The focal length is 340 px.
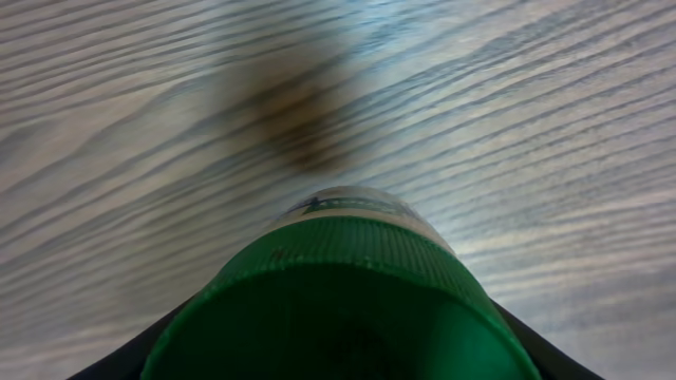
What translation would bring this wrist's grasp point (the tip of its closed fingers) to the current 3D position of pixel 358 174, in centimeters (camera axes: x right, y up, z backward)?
(1.1, 4.2, -8.3)

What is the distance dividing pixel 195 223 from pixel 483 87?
16.3 cm

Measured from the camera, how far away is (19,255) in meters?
0.187

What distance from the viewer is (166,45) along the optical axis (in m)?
0.153

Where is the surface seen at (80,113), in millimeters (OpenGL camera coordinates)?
(-123, 37, -162)

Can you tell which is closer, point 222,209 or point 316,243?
point 316,243

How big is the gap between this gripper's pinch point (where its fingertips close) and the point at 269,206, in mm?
98

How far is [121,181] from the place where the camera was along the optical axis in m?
0.174

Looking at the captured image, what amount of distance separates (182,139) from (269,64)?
57 millimetres

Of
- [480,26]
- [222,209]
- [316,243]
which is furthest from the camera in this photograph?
[222,209]

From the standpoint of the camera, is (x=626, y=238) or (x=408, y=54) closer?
(x=408, y=54)

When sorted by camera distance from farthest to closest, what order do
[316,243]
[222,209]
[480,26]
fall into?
[222,209], [480,26], [316,243]

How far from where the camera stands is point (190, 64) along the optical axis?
156mm

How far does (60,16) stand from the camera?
147 millimetres

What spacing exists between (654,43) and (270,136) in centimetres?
18.7

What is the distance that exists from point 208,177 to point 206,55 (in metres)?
0.059

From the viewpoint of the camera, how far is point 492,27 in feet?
0.509

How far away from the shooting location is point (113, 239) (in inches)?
7.31

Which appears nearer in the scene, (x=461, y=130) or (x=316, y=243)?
(x=316, y=243)

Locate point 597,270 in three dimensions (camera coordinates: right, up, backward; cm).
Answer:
(15.7, -4.9, -20.6)

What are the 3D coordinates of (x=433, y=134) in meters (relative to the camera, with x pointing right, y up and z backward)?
(0.047, 0.028, -0.172)

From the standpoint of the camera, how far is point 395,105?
16.6cm

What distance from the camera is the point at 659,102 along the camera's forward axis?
6.71 inches

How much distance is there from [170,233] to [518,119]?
7.54 inches

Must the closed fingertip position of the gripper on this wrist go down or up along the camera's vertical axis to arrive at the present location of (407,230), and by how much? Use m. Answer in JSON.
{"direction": "up", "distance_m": 0.025}

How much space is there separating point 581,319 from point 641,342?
51mm

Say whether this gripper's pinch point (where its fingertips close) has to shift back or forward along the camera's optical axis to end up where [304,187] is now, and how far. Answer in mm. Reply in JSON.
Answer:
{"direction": "forward", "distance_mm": 84}
